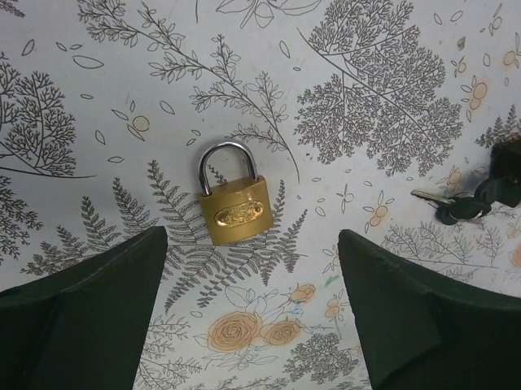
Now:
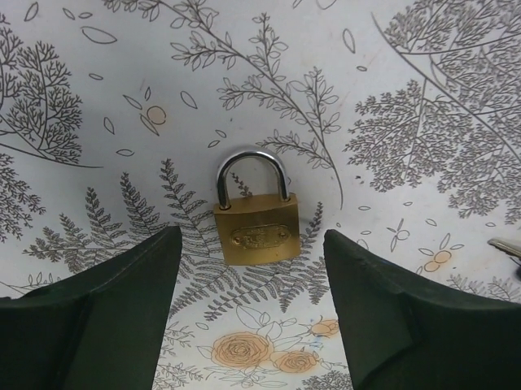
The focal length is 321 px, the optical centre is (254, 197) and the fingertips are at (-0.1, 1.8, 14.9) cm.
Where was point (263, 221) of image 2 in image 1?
[241, 200]
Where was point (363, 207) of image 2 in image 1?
[315, 179]
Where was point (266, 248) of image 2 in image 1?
[246, 223]
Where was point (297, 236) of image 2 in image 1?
[269, 210]
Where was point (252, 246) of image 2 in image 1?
[235, 223]
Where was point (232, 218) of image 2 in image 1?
[215, 201]
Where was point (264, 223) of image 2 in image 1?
[242, 202]
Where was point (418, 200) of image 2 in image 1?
[354, 166]
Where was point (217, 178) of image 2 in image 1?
[198, 170]
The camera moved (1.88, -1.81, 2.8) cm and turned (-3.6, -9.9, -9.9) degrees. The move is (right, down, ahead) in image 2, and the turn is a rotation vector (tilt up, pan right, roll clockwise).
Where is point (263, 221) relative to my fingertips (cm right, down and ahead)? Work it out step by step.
Match in image 1: (241, 200)
Lens distortion: small
With the camera's turn undone = (241, 200) rotated by (3.6, 9.9, 9.9) degrees = (298, 182)
Parallax in y = 182 - 221 = -39 px
Pixels from centre = 182 - 197 = -15 px
Depth = (focal length · move down - pixels from centre · move ahead) / parallax = (321 · (-1.81) - (-15) · 2.8) / (-39) = (-581.01 - (-42)) / (-39) = -539.01 / (-39) = 13.8 cm
Right of the camera = (x - centre x) · depth / focal length = (263 - 254) · 13.8 / 321 = 0.4 cm
Down from the camera = (y - centre y) · depth / focal length = (221 - 197) · 13.8 / 321 = 1.0 cm
Offset = (right, down, depth) - fingertips = (0.4, 1.0, 13.8) - (-0.1, 1.8, 14.9) = (0.5, -0.8, -1.1) cm
If I closed now, would that point be between the fingertips? maybe
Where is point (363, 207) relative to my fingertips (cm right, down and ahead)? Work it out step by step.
Match in image 1: (315, 179)
Lens distortion: small
With the camera's turn undone = (315, 179) rotated by (3.6, 9.9, 9.9) degrees = (379, 174)
Parallax in y = 174 - 207 = -33 px
Pixels from centre = 174 - 197 = -23 px
Depth = (focal length · move down - pixels from centre · move ahead) / parallax = (321 · (-1.81) - (-23) · 2.8) / (-33) = (-581.01 - (-64.4)) / (-33) = -516.61 / (-33) = 15.7 cm
Right of the camera = (x - centre x) · depth / focal length = (363 - 254) · 15.7 / 321 = 5.3 cm
Down from the camera = (y - centre y) · depth / focal length = (207 - 197) · 15.7 / 321 = 0.5 cm
Offset = (right, down, depth) - fingertips = (5.3, 0.5, 15.7) - (-0.1, 1.8, 14.9) = (5.4, -1.3, 0.8) cm
If I closed now, would that point be between the fingertips? no
